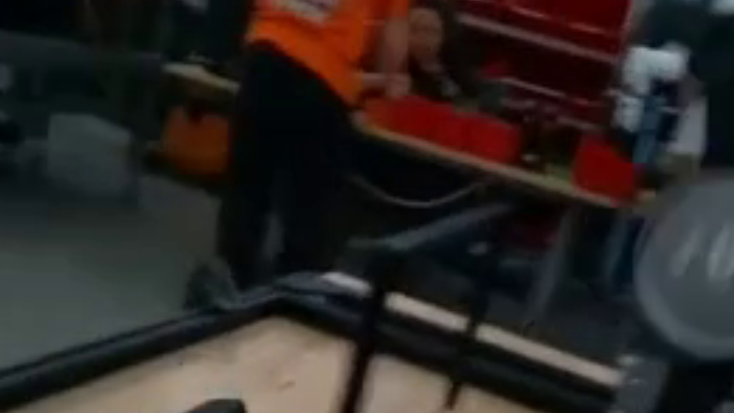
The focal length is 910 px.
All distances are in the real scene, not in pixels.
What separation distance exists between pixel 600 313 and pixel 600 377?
2645mm

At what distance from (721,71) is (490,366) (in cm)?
40.5

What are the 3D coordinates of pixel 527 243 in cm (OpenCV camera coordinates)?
(60.7, 13.8, 338.7)

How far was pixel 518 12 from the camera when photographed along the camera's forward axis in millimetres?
3529

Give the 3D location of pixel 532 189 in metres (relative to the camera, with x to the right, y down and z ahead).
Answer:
(0.559, -0.056, 3.023)

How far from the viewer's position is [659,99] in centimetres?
265.8

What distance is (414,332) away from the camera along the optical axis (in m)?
0.793

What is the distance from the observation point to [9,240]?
11.599 feet

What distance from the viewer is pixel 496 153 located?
10.215 feet

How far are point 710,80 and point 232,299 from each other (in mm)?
475

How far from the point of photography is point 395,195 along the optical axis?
321.5cm

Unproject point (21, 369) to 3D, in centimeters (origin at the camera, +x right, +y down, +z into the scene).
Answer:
(-20.3, 9.9, 57.0)

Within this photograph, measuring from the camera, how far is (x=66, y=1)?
4.052 meters

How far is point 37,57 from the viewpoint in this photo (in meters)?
3.896

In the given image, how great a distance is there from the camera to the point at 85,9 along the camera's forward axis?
4044 millimetres
